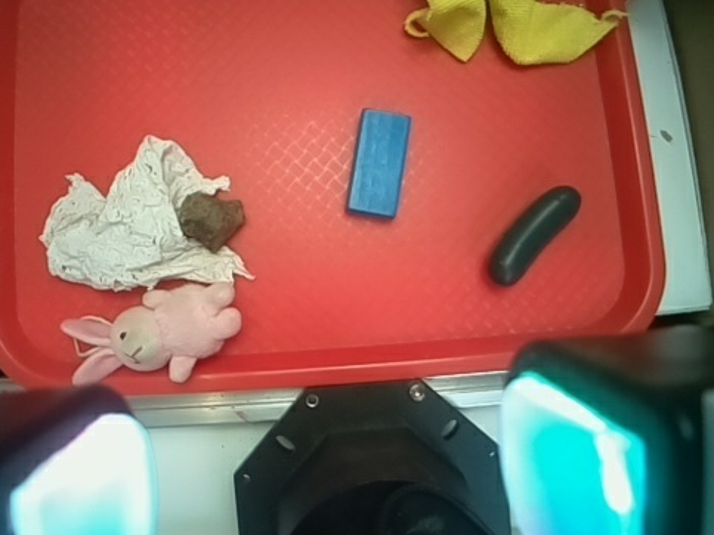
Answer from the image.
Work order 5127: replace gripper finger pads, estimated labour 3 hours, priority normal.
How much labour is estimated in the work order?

3 hours

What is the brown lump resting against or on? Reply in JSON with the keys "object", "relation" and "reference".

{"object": "brown lump", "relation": "on", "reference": "crumpled white paper or cloth"}

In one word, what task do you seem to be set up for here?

Picking

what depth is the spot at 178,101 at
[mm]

286 mm

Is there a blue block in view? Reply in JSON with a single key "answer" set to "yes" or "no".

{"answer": "yes"}

